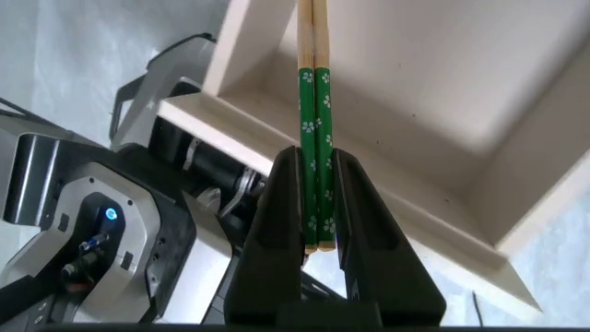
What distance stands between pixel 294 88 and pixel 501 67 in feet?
0.855

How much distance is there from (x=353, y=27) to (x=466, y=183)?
263mm

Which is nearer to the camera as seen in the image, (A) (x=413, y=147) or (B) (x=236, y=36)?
(B) (x=236, y=36)

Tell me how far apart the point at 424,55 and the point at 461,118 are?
0.097 metres

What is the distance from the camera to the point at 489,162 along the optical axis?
0.392 metres

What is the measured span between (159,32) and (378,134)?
70.0cm

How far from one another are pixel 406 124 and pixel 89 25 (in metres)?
0.957

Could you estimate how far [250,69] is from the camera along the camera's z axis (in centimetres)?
37.3

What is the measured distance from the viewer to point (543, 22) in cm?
34.9

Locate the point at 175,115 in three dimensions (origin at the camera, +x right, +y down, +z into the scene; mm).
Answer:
(-113, -46, 286)

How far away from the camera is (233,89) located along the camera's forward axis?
356 millimetres

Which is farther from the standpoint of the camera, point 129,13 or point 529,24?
point 129,13

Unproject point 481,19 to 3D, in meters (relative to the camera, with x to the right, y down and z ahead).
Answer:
(0.225, -0.174, 0.362)

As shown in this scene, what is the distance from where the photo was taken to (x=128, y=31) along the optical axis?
85.3 cm

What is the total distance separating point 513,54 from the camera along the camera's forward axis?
0.364 metres

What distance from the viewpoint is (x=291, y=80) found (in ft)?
1.391

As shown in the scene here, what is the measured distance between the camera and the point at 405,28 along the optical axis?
38.2cm

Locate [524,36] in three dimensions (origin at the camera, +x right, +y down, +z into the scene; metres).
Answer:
(0.272, -0.152, 0.357)

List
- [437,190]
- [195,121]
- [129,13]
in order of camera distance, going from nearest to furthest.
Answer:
[195,121]
[437,190]
[129,13]

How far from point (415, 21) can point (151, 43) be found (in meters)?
0.745

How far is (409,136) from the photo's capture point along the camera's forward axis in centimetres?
42.4

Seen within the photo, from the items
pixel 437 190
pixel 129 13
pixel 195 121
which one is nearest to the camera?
pixel 195 121
